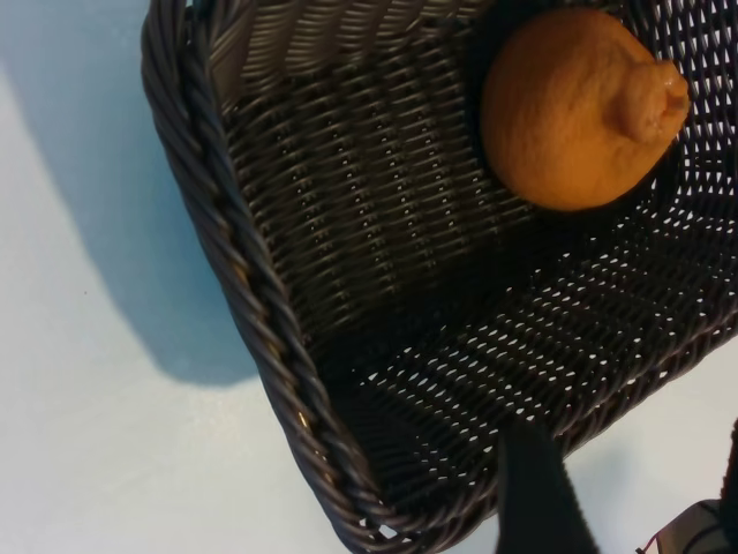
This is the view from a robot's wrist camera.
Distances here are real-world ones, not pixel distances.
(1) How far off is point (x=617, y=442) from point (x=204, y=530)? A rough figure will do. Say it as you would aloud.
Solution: thirty-one centimetres
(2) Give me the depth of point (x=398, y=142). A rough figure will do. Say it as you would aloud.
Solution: twenty-eight centimetres
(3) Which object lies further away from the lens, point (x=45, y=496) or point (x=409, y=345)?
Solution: point (x=409, y=345)
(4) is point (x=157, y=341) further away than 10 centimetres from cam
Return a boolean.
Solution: true
